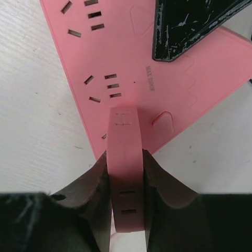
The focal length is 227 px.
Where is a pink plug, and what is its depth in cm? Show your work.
Position in the image: (125, 132)
Opposite edges: (121, 106), (129, 231)
Apparent span = √((129 − 121)² + (231 − 106)²) = 125 px
Physical span ≈ 7.4 cm
Distance = focal length × physical span ÷ apparent span = 227 × 7.4 ÷ 125 = 13.4 cm
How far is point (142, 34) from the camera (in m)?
0.131
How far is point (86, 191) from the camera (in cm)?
8.1
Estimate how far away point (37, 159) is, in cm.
20.2
